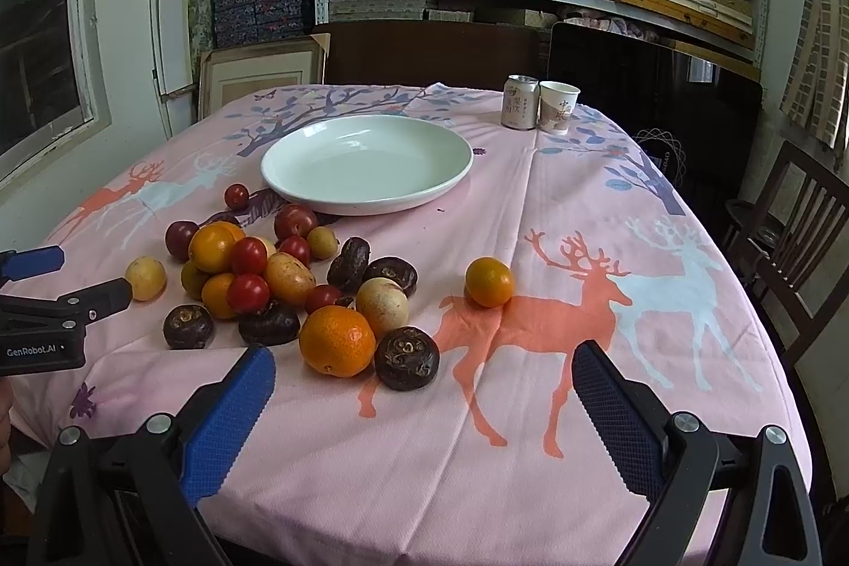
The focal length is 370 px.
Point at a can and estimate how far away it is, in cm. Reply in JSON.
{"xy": [521, 91], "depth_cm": 58.3}
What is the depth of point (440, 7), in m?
1.300
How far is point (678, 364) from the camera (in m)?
0.217
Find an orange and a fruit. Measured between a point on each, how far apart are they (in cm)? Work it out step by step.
Orange: at (338, 342), depth ≈ 20.3 cm
Fruit: at (145, 275), depth ≈ 25.4 cm
Gap in the image plane ≈ 19.7 cm
Depth gap = 25.4 - 20.3 = 5.1 cm
Total distance = √(gap in the image plane² + depth gap²) = √(19.7² + 5.1²) = 20.3 cm
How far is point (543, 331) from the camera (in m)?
0.253
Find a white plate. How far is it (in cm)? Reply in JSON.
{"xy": [374, 163], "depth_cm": 47.0}
